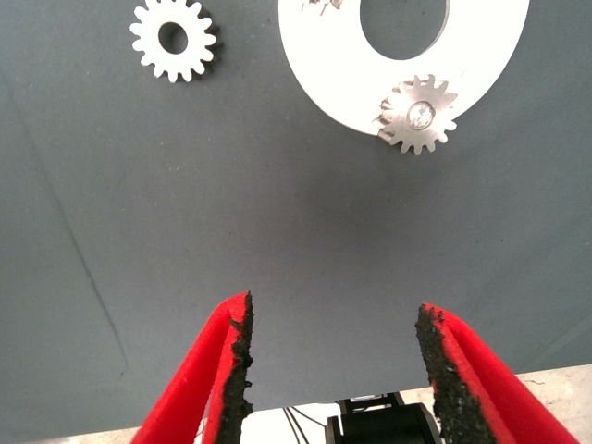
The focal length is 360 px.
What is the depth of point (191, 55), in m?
0.193
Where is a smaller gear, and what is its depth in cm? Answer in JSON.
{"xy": [174, 39], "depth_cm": 20.2}
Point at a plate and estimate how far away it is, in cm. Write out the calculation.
Position in the image: (333, 74)
Endpoints: (290, 67), (504, 67)
Apparent size = 504 − 290 = 214 px
Actual size ≈ 12.6 cm
Distance = focal length × actual size / apparent size = 360 × 12.6 / 214 = 21.2 cm
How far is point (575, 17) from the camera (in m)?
0.206
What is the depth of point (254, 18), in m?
0.200
